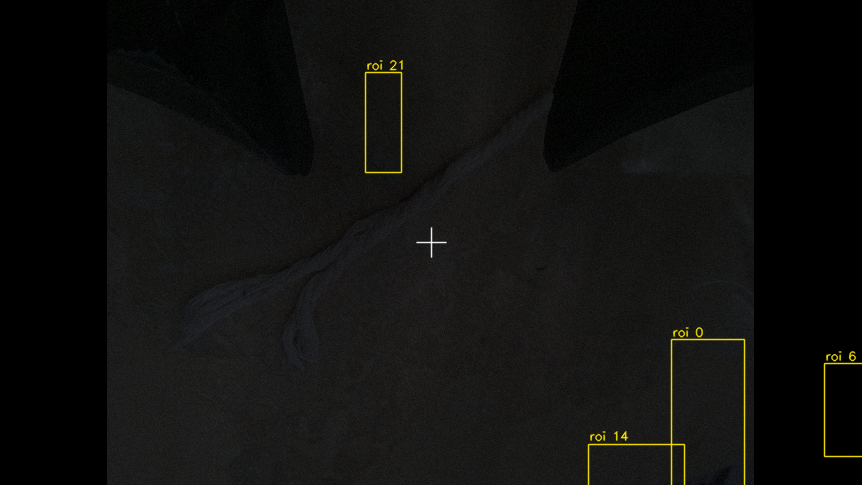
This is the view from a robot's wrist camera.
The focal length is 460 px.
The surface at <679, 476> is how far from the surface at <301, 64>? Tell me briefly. Best guess: 482 mm.
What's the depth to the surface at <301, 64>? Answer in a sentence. The depth is 150 mm.
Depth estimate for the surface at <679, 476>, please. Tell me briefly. Approximately 438 mm.
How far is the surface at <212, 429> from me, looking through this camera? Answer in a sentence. It's 182 mm away.
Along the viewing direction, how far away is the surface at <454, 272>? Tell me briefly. Somewhere near 215 mm.
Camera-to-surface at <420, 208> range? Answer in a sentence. It's 190 mm away.
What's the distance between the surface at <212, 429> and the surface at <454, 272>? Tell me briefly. Just about 123 mm.
